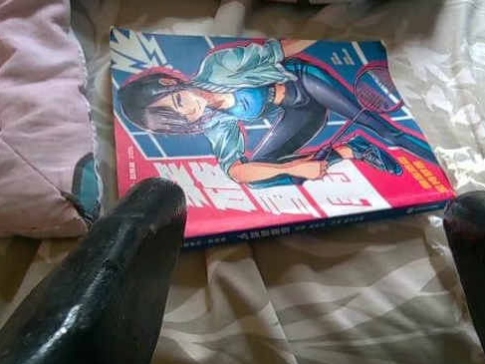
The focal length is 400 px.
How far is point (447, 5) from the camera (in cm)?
39.7
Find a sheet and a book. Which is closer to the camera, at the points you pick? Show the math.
Sheet: at (341, 323), depth ~ 22.6 cm
Book: at (288, 136), depth ~ 25.4 cm
Comparison: 22.6 < 25.4
Closer to the camera: sheet
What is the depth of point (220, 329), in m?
0.207
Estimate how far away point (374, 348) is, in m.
0.229
